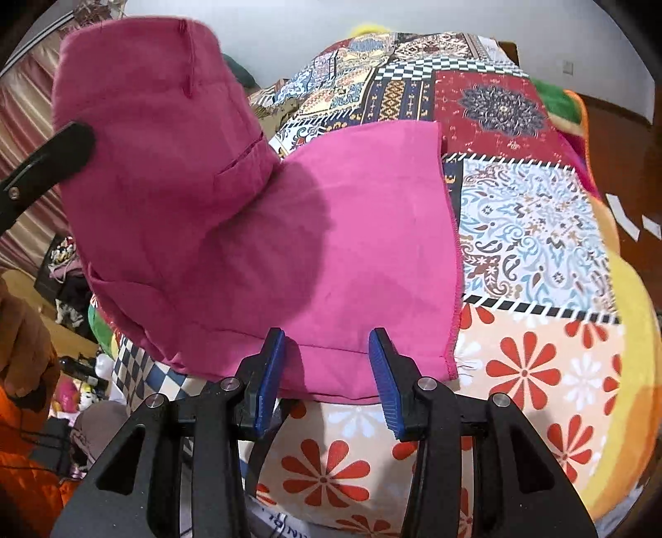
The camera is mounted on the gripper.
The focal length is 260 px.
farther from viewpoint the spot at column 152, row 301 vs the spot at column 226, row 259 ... spot at column 226, row 259
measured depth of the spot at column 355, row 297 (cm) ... 13
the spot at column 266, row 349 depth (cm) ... 10
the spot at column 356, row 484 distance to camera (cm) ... 8
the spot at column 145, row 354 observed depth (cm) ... 15
